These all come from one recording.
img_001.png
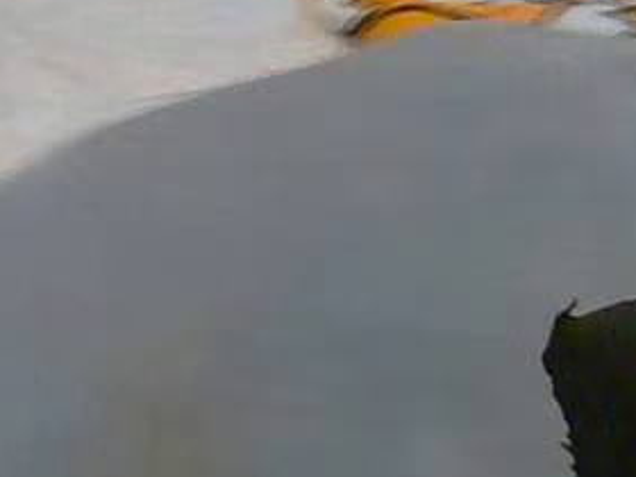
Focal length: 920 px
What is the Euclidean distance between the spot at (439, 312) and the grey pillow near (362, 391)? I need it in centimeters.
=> 2.7 centimetres
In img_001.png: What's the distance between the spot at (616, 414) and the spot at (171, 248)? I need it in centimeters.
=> 12.4 centimetres
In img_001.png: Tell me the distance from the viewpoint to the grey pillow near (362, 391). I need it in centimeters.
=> 17.8 centimetres
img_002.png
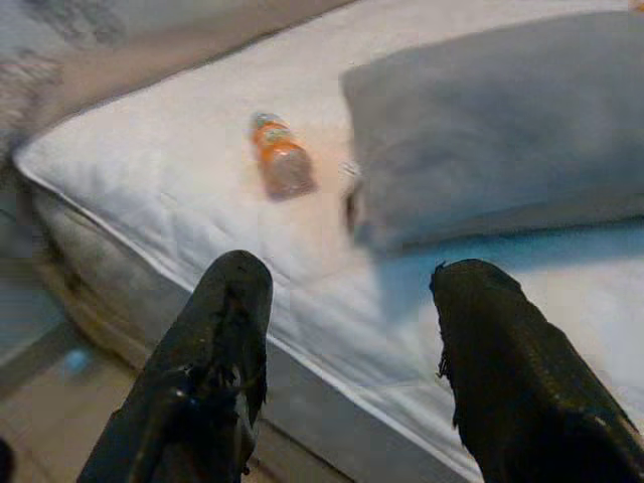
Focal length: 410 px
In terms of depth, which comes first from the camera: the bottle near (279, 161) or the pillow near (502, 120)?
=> the pillow
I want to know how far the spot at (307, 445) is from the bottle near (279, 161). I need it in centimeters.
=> 31.6 centimetres
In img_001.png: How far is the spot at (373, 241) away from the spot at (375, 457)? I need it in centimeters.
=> 5.2 centimetres
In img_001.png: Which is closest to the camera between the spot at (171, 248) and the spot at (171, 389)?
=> the spot at (171, 389)
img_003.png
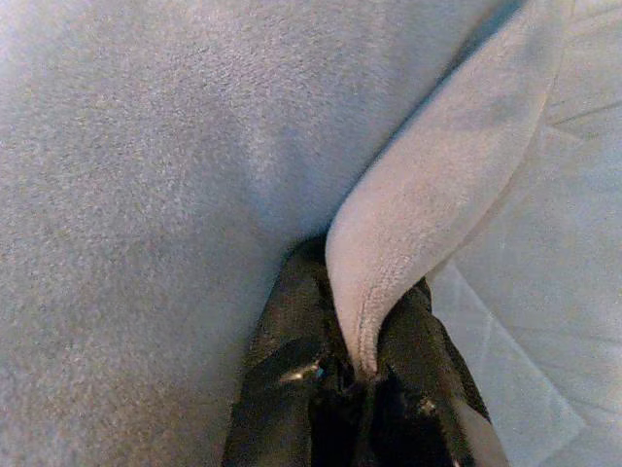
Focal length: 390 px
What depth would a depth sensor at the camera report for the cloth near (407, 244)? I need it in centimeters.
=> 6.8 centimetres
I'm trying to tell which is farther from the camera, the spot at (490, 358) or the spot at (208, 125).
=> the spot at (490, 358)
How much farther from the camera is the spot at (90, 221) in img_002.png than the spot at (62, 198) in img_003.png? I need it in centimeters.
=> 45.2 centimetres
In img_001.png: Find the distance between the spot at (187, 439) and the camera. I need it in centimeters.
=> 16.3 centimetres
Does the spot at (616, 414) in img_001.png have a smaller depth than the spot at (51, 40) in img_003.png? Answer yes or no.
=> no
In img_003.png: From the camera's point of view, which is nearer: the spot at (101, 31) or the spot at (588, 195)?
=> the spot at (101, 31)
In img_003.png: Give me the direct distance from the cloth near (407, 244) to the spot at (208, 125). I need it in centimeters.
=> 4.2 centimetres
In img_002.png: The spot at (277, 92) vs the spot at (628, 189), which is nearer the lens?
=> the spot at (628, 189)
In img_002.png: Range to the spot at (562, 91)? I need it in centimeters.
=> 29.4 centimetres
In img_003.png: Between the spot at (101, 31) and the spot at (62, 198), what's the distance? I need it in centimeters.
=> 3.2 centimetres
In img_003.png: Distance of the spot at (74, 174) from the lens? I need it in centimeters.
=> 6.6 centimetres
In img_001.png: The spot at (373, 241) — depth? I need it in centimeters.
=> 20.6 centimetres
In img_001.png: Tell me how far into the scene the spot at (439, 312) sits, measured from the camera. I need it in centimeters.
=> 19.5 centimetres
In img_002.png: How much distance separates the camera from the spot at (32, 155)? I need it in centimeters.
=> 59.4 centimetres
